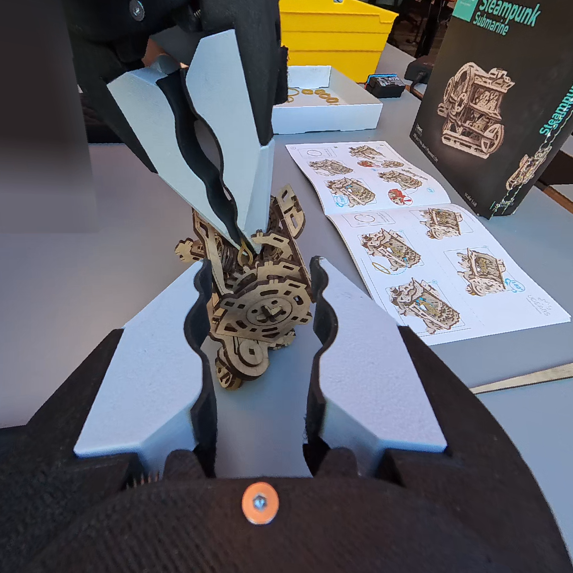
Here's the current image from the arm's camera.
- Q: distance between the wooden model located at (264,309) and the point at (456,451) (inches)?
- Roughly 4.2 inches.
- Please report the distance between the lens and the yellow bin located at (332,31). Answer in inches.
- It's 20.5 inches away.
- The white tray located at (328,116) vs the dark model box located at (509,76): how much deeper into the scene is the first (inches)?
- Just about 5.4 inches.
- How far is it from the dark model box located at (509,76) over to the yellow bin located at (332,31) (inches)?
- About 13.9 inches, straight-line.
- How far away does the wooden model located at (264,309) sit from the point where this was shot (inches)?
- Approximately 6.2 inches.
